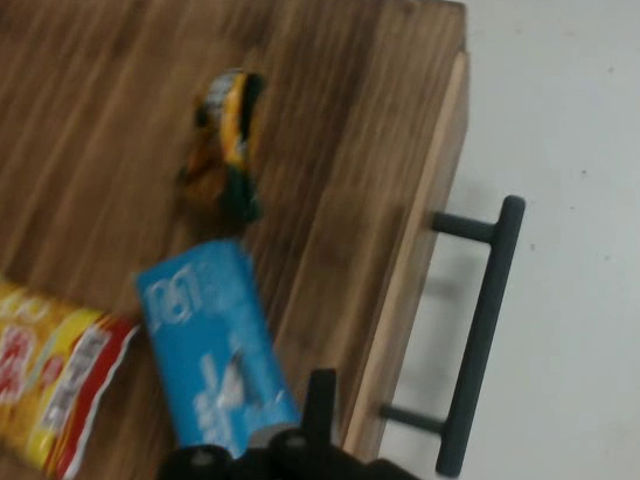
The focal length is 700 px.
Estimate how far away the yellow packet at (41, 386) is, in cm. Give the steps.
Real size ≈ 7.9 cm
Edges: (19, 456), (68, 304)
Size in the image = √((68 - 19)² + (456 - 304)²) = 160 px
Depth = focal length × real size / size in the image = 700 × 7.9 / 160 = 34.6 cm
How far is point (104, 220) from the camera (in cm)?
41.6
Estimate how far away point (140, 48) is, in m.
0.447
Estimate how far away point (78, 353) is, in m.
0.357
